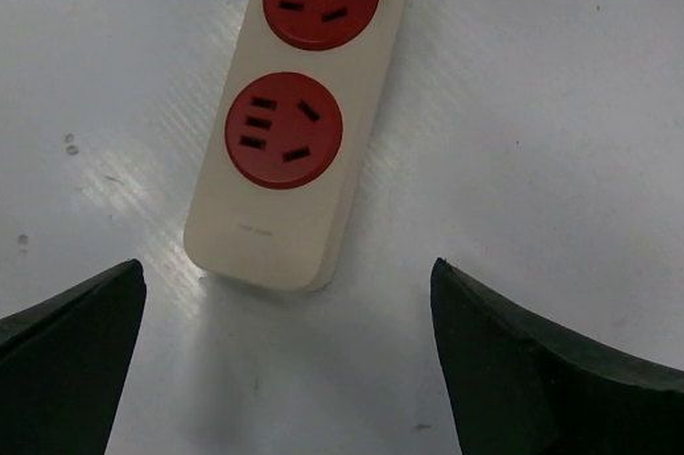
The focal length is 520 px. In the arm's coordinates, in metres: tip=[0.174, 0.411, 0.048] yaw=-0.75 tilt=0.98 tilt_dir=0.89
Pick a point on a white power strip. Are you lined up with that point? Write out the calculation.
White power strip: pixel (260, 231)
Where the gripper would land, going straight down: (288, 276)
Gap right in the picture ≈ -0.009 m
Gap up in the picture ≈ 0.014 m
Picture right, in the arm's axes = (cos(yaw), sin(yaw)) = (cos(-0.75), sin(-0.75)) = (0.732, -0.682)
Picture up, in the arm's axes = (-sin(yaw), cos(yaw)) = (0.682, 0.732)
Move = gap right × picture right + gap up × picture up = -0.009 × (0.732, -0.682) + 0.014 × (0.682, 0.732) = (0.003, 0.016) m
Goal = tip + move = (0.174, 0.411) + (0.003, 0.016) = (0.177, 0.427) m
Length of the move = √(0.003² + 0.016²) = 0.016 m
Lined up (within 0.02 m)? 0.016 < 0.02, so yes
